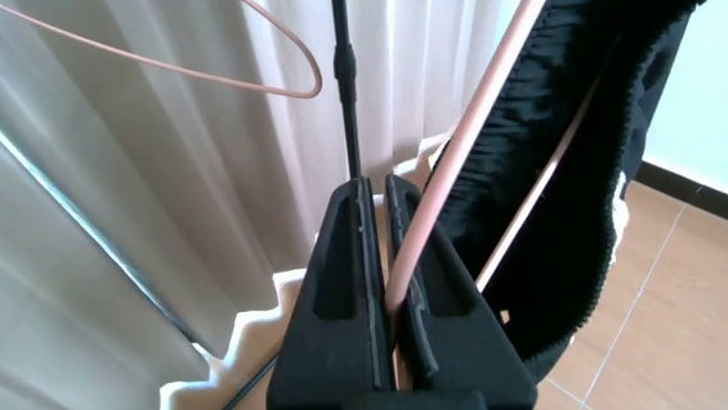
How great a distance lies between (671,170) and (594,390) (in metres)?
0.82

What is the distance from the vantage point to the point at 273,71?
79.4 cm

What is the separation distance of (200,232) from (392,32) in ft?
2.06

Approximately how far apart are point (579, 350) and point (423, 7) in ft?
3.30

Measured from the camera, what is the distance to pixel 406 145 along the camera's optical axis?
1.36m

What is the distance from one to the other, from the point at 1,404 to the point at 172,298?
0.32m

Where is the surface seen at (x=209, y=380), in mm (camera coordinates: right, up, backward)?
(-425, -486, -1124)

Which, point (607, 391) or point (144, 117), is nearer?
point (144, 117)

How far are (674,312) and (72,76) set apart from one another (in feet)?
5.00

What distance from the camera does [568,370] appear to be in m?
1.14

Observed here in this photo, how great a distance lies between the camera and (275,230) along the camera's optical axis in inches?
42.25

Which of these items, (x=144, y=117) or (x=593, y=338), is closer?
(x=144, y=117)

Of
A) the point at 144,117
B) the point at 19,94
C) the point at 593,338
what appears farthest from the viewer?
the point at 593,338

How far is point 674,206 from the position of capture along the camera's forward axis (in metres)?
1.47

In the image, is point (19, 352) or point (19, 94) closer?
point (19, 94)

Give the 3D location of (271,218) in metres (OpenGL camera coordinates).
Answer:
(-0.229, -0.034, -1.032)

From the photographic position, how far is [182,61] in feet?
2.15

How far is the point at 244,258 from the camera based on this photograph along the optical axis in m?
1.02

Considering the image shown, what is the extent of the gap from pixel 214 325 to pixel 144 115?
24.03 inches

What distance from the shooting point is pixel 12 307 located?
0.61m

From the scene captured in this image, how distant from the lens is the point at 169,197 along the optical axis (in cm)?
76.2

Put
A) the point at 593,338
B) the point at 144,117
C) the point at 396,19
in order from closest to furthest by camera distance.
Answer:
the point at 144,117 < the point at 396,19 < the point at 593,338

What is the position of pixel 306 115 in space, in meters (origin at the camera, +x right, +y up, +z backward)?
(-0.128, 0.199, -0.932)
